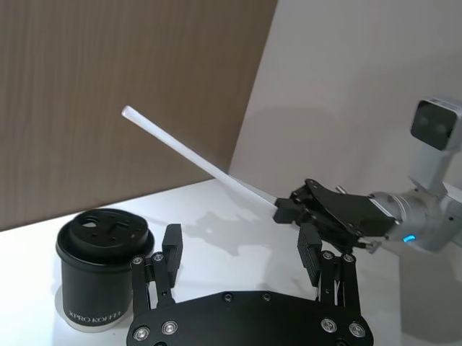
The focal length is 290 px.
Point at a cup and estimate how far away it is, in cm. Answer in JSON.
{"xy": [101, 267], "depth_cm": 25.0}
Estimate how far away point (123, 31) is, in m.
0.424
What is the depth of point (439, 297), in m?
0.649
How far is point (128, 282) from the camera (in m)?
0.291
